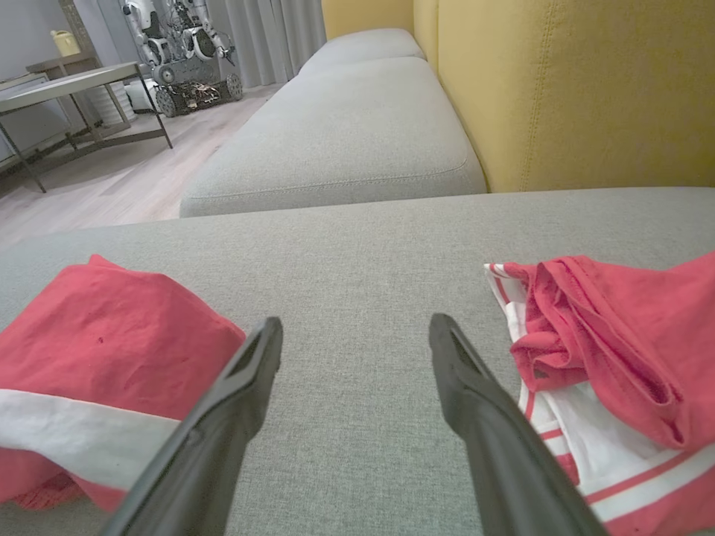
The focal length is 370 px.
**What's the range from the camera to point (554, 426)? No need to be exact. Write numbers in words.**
Nineteen centimetres.

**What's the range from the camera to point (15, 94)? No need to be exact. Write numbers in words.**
One hundred eighty-two centimetres.

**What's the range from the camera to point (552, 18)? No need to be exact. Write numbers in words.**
Forty-five centimetres.

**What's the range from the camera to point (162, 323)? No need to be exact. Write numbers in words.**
Twenty centimetres.

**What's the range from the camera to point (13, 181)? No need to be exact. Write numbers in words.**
Two hundred twenty-three centimetres.

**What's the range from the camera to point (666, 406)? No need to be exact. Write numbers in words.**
Fourteen centimetres.

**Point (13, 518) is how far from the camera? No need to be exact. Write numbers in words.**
Nineteen centimetres.

